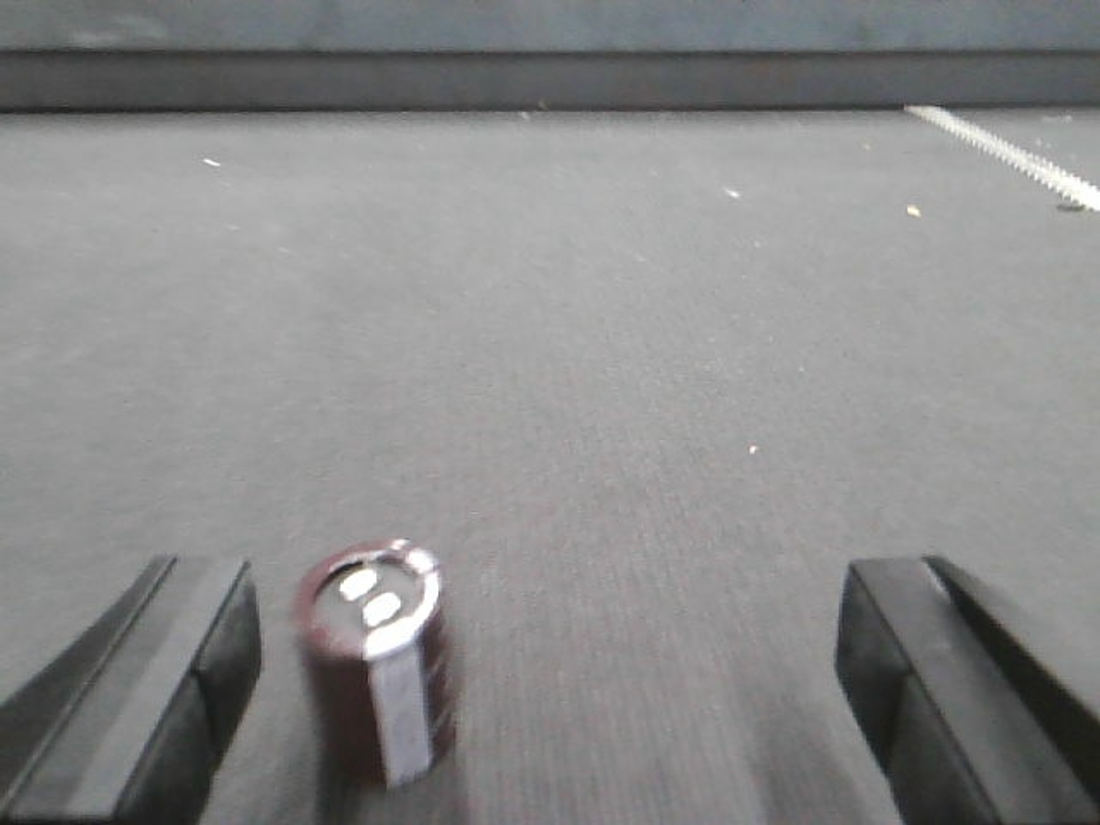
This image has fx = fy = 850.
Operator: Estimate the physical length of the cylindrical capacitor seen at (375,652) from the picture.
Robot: 4.8 cm, roughly.
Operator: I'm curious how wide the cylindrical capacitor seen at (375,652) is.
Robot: About 2.8 cm across.
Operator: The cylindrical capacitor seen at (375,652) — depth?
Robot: I'd estimate 14.7 cm.
